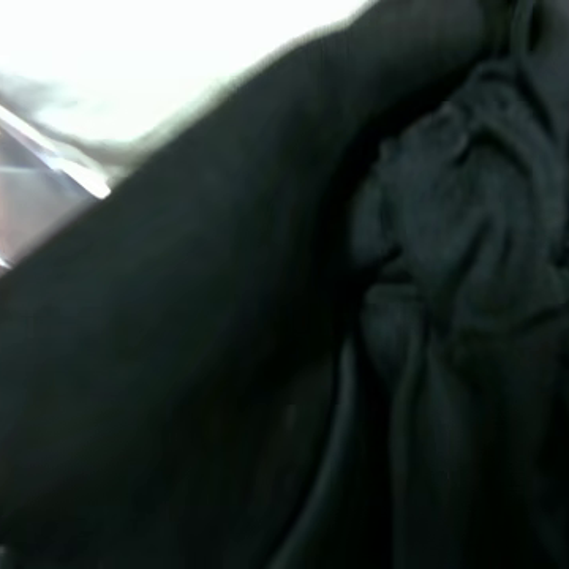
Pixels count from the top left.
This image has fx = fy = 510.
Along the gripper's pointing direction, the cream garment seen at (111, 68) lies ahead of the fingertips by 3.2 in.
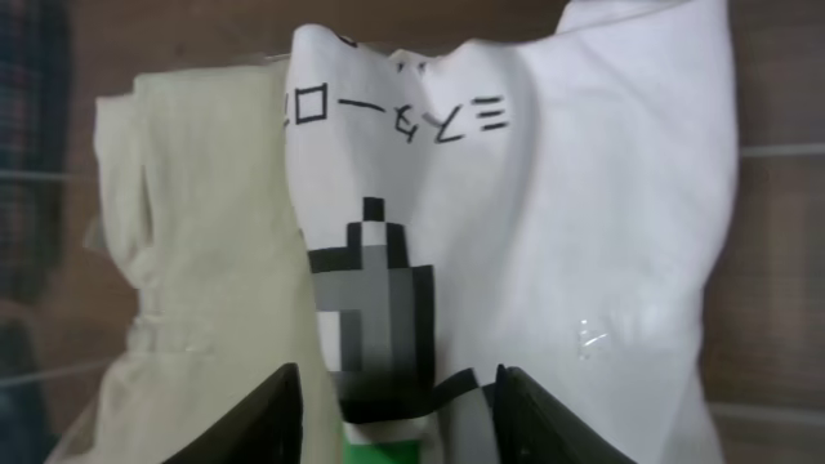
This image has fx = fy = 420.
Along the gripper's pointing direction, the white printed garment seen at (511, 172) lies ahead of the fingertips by 2.1 in.
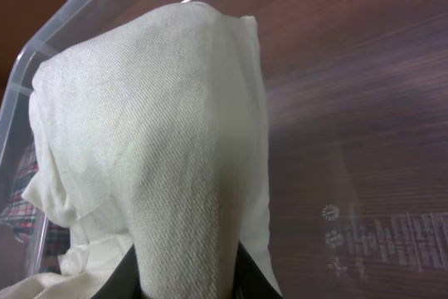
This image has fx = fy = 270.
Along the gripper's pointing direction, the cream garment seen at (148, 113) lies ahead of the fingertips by 0.3 in.
